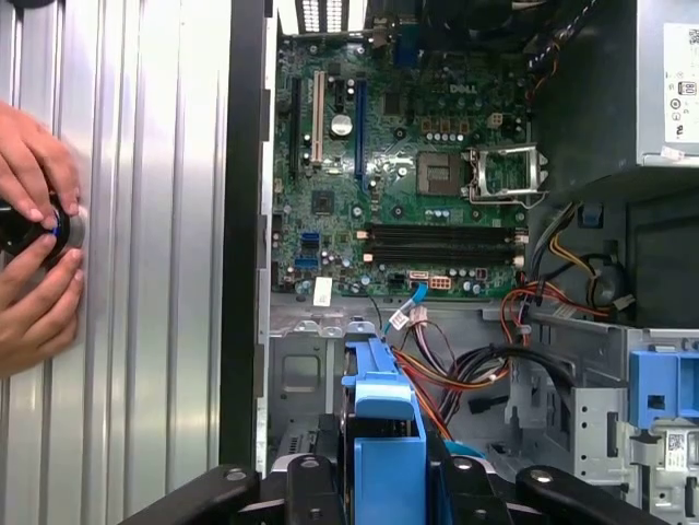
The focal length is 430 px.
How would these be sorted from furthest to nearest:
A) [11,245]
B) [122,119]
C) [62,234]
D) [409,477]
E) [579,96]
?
[122,119], [62,234], [11,245], [579,96], [409,477]

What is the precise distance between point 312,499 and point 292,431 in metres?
0.348

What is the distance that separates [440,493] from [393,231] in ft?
1.036

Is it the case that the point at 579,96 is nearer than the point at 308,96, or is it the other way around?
the point at 579,96

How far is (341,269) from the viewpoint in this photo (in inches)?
16.15

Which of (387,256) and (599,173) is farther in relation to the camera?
(387,256)

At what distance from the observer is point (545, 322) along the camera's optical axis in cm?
37.6

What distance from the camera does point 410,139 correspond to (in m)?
0.416

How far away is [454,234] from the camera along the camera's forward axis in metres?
0.411

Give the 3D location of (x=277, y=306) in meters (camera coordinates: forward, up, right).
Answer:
(0.418, -0.037, -0.069)

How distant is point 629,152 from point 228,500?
12.33 inches

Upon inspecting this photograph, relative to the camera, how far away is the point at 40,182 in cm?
37.1

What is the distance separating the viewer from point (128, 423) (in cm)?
41.9

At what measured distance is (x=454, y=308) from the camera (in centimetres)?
42.5

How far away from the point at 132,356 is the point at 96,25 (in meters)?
0.328

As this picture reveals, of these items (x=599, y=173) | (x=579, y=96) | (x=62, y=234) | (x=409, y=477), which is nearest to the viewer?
(x=409, y=477)

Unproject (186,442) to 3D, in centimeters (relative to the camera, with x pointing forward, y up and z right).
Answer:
(42.1, -17.1, -16.0)

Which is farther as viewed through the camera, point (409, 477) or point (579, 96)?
point (579, 96)

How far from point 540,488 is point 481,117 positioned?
38.4cm

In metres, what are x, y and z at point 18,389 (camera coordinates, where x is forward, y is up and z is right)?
(0.413, -0.118, -0.320)

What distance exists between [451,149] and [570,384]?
23.4 cm

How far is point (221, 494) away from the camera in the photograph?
0.094 metres

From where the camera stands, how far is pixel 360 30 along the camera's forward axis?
0.398m
